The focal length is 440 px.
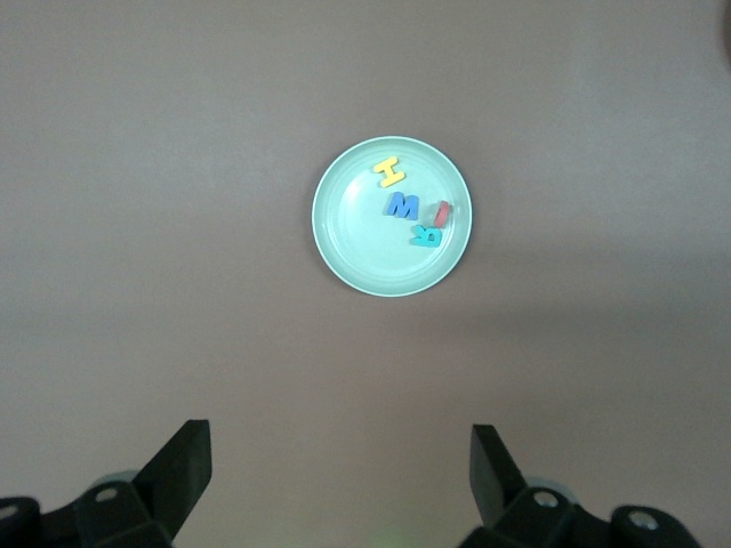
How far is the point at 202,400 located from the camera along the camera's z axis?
2.053ft

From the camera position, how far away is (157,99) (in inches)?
21.91

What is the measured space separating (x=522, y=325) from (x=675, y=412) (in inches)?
10.25

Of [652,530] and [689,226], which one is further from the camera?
[689,226]

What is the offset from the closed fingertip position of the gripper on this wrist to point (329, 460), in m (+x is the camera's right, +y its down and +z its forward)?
(-0.047, 0.201, 0.476)

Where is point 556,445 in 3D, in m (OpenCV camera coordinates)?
(0.270, 0.240, 0.633)

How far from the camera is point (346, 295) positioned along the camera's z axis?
599 millimetres

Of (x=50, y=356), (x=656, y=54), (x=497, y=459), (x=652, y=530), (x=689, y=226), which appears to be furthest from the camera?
(x=50, y=356)

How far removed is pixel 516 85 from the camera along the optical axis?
550mm

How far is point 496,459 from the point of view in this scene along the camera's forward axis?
0.12 metres

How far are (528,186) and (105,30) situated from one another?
1.854ft

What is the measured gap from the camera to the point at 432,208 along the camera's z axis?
573mm

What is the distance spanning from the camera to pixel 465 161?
22.32 inches

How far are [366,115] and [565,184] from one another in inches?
10.71

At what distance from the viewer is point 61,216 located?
583 mm

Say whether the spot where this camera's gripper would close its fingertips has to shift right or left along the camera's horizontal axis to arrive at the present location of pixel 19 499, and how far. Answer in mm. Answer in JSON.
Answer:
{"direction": "left", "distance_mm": 68}

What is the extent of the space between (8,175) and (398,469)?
2.173 ft

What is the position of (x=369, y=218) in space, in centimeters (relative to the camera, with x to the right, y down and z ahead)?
(0.0, -7.8, 57.7)

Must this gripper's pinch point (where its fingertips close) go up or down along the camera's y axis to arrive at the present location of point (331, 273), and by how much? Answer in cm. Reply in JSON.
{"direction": "up", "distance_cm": 7.0}

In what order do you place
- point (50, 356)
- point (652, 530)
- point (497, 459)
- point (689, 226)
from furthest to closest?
point (50, 356)
point (689, 226)
point (497, 459)
point (652, 530)

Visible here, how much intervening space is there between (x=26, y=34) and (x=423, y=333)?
62.6cm

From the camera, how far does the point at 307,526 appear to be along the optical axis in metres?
0.66

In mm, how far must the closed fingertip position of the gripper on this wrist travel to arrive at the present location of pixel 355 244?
432

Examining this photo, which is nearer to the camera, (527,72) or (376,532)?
(527,72)

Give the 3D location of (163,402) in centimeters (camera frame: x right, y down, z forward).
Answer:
(-29.2, 17.6, 62.7)

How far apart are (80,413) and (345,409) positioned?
0.38 metres

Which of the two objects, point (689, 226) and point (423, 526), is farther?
point (423, 526)
